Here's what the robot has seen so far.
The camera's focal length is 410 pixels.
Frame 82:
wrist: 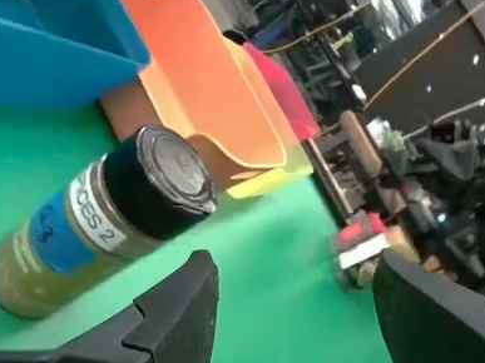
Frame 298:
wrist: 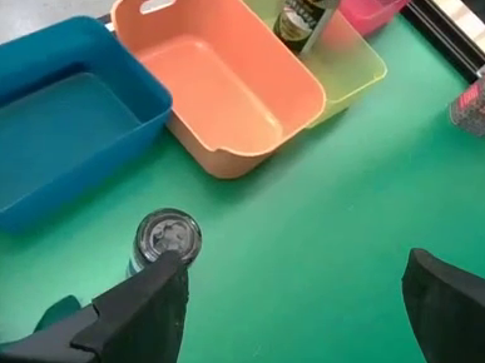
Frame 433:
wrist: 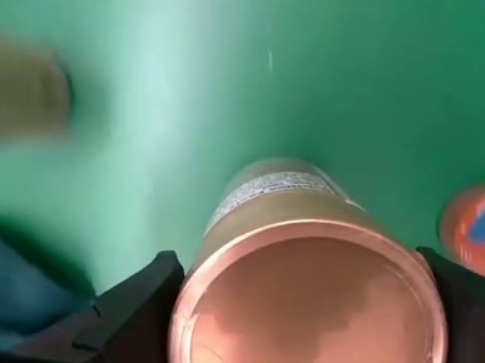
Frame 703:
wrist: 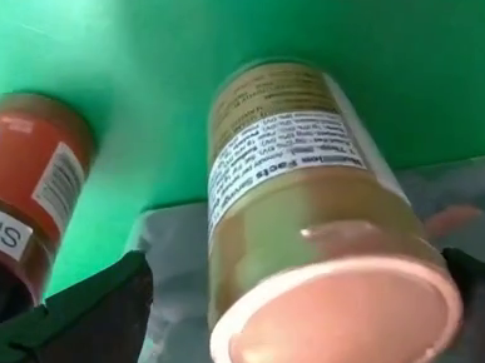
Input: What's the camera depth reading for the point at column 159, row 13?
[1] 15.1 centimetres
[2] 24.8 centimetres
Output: 1
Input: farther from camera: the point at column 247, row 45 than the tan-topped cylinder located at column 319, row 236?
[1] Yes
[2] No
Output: 1
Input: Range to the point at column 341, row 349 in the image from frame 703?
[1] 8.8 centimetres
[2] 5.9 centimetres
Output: 1
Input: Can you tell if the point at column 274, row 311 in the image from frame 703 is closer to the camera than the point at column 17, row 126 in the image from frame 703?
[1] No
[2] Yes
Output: 2
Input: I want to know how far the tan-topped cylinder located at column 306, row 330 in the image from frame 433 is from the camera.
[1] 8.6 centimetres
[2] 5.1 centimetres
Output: 1
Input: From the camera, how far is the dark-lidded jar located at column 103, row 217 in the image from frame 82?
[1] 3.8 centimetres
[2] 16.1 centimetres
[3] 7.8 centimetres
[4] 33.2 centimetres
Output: 2
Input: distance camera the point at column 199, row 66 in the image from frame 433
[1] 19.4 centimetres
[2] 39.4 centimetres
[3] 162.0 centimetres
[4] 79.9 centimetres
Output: 1
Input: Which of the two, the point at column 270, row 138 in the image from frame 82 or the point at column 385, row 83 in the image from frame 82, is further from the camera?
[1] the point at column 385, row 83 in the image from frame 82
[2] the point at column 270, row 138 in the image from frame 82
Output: 1
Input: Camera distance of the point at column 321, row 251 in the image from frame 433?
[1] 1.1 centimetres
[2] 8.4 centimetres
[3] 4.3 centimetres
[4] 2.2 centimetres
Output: 2
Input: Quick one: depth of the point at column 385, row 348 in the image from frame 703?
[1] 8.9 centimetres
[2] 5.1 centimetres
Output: 1
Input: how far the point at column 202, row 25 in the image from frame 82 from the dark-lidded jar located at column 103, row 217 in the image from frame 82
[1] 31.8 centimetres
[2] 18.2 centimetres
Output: 1
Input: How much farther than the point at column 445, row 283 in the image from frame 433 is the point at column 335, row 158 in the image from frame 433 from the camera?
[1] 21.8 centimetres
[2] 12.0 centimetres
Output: 2
